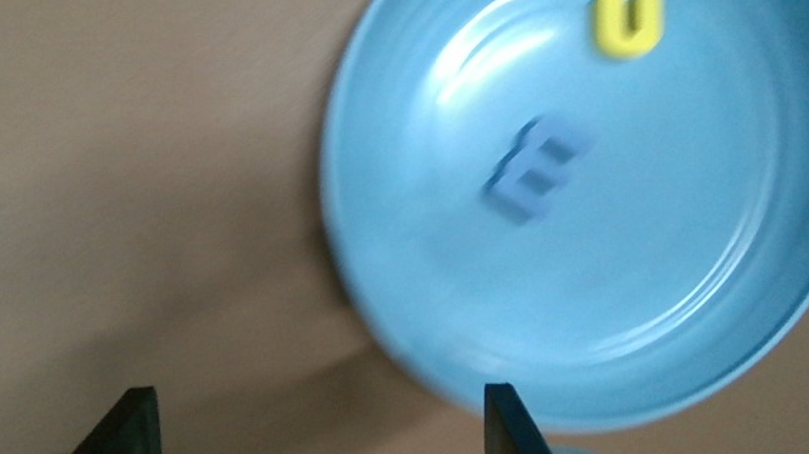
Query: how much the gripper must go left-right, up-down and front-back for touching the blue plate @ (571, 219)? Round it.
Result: 9 cm right, then 4 cm up, then 5 cm forward
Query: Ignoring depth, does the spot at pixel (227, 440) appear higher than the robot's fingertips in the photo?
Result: no
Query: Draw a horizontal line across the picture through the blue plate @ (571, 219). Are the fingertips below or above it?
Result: below
